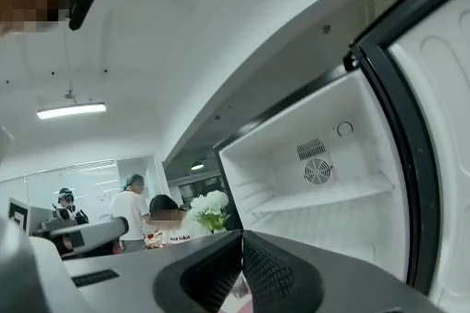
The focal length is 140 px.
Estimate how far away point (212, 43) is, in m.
1.436
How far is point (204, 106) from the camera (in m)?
1.756
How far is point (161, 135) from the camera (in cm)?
315.8
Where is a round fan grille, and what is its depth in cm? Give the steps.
Pixel: (318, 170)
Opposite edges: (304, 171), (330, 171)
Size in the image = 330 - 304 = 26 px
Actual size: about 8.1 cm
Depth = focal length * actual size / size in the image = 140 * 8.1 / 26 = 43.6 cm
